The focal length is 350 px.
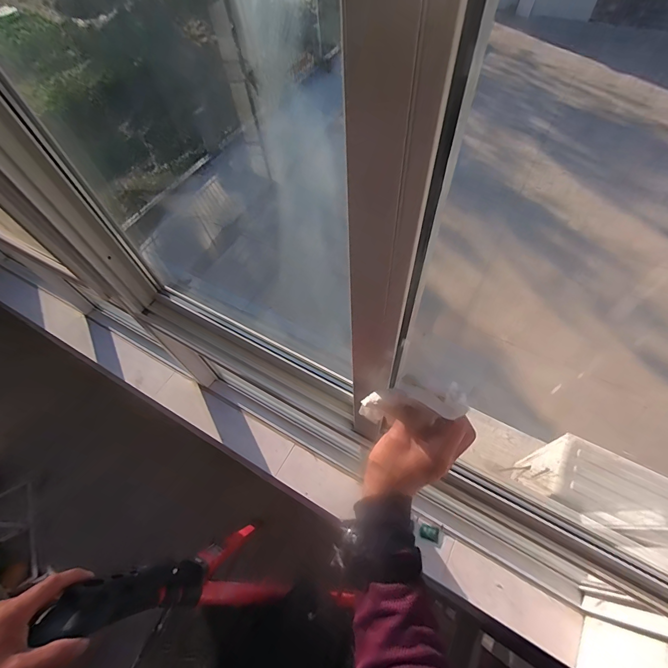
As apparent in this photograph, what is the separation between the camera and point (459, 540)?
108.4 centimetres

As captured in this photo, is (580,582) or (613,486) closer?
(580,582)

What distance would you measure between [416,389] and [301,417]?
102.5cm

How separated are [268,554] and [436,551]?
1.048 metres

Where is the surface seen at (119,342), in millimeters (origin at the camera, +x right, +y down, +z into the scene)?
(-1001, 38, 1613)

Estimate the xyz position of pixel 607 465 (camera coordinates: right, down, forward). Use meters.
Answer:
(0.929, 0.446, 1.174)

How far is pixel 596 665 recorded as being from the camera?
86.2cm

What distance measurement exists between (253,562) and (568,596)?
54.36 inches

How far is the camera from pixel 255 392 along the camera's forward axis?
1363 mm

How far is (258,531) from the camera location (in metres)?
1.822

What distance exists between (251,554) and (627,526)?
159.6 centimetres

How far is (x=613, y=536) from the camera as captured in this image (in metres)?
0.993

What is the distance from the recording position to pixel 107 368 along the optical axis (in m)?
1.589

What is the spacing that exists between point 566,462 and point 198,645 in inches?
51.89

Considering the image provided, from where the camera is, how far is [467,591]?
41.55 inches

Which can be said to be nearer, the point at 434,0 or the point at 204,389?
the point at 434,0

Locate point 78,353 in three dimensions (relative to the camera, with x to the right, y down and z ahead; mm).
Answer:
(-1258, 97, 1702)

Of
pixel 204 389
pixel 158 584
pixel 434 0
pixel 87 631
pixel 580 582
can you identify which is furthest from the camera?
pixel 204 389

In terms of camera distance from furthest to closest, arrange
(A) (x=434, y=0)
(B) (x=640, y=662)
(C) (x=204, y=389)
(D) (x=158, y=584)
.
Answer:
(C) (x=204, y=389)
(B) (x=640, y=662)
(D) (x=158, y=584)
(A) (x=434, y=0)

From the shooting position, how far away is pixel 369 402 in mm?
423

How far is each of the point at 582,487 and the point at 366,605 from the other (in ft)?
4.009

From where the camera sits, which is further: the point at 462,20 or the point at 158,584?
the point at 158,584

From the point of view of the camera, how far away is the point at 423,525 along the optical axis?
3.599ft
